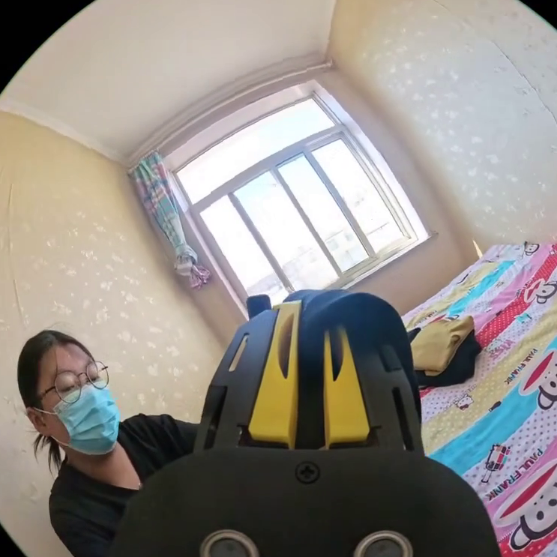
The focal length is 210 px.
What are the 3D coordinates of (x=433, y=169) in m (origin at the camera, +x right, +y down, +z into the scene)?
(1.406, -1.106, 1.522)

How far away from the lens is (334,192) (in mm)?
1808

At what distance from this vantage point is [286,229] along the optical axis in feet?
6.05

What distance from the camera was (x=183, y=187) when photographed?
1918 mm

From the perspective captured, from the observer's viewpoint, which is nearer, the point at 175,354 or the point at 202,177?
the point at 175,354

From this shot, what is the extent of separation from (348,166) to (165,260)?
1.82 meters

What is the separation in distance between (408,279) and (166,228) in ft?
6.81

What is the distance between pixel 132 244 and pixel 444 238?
262.7 centimetres

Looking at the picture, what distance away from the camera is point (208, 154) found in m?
1.89

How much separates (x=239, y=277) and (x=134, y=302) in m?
0.93

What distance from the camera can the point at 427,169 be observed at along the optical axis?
157.5cm

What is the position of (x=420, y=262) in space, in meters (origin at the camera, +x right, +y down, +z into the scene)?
(1.255, -0.182, 1.611)

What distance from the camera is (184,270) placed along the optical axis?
5.189ft

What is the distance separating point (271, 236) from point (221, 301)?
2.301 feet

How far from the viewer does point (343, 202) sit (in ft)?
5.91

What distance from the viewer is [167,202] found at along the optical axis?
1584 millimetres

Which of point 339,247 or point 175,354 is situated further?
point 339,247

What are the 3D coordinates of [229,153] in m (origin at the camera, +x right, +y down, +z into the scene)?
(-0.499, -1.227, 1.880)

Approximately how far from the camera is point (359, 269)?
67.80 inches

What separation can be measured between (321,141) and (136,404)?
2.43 metres

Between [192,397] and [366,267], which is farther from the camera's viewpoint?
[366,267]
